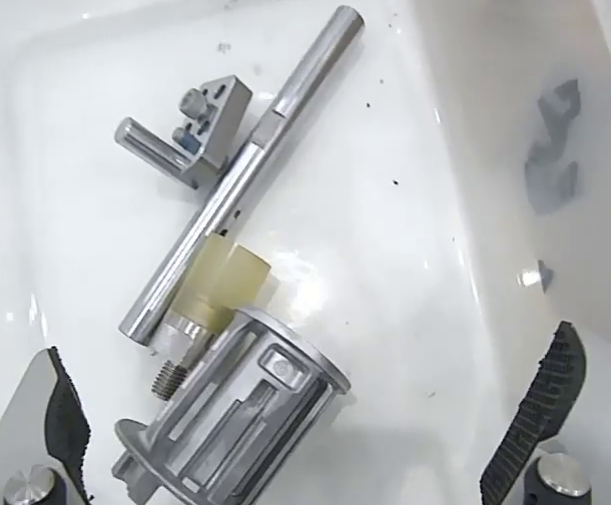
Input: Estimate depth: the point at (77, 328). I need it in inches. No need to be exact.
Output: Estimated at 7 in.
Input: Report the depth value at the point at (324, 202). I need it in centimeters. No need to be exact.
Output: It's roughly 19 cm from the lens.
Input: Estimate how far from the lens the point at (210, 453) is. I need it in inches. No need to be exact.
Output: 5 in, roughly.
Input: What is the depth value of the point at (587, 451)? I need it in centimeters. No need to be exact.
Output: Somewhere near 8 cm.
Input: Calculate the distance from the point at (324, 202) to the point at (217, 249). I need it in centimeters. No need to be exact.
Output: Straight line: 5 cm.
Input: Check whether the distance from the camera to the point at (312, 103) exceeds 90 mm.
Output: Yes.
